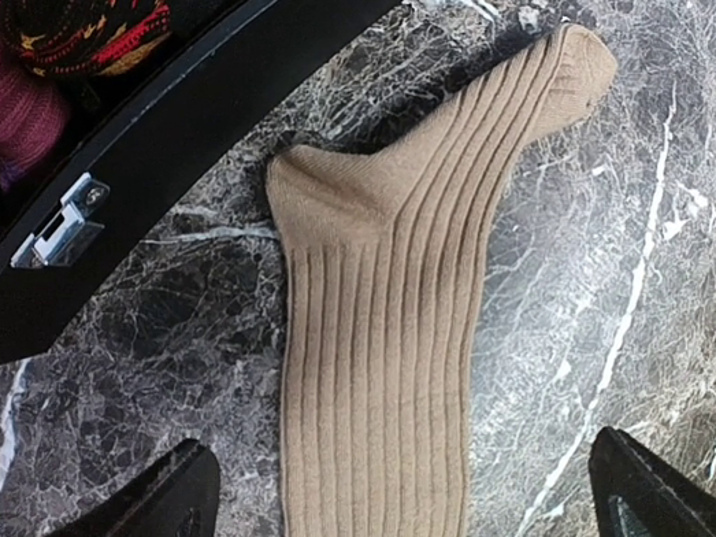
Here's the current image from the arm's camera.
> The sock seen at (386, 229): lateral and vertical shift needed to align the TCP? In mm, please. Number only. Positive means right and down.
-6, -12
> How far forward of the tool tip is the sock seen at (386, 229), along the tool axis? In mm, please. Number only.
95
